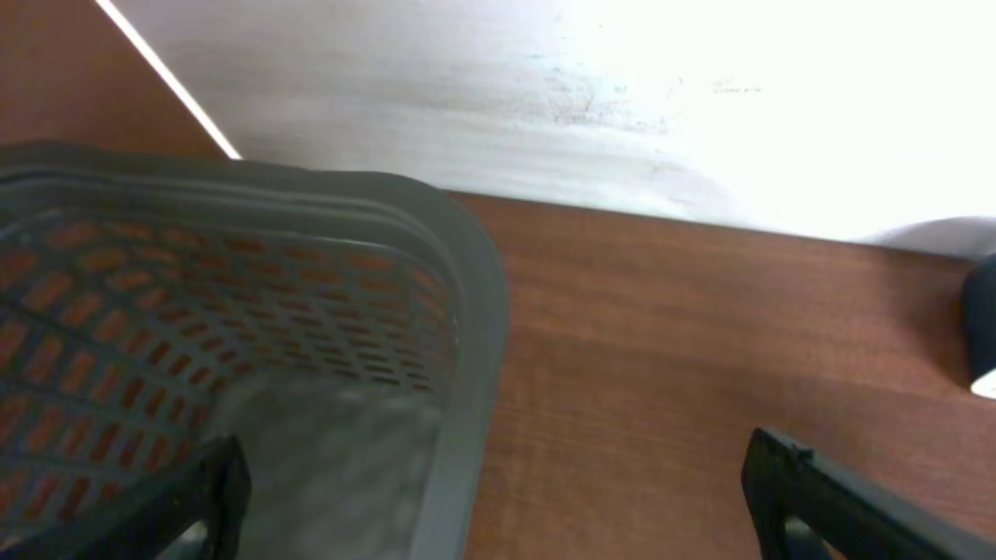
To grab the grey basket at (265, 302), do I steer left or right?
Left

how much further does the gripper need to advance to be level with the grey basket
21.8 centimeters

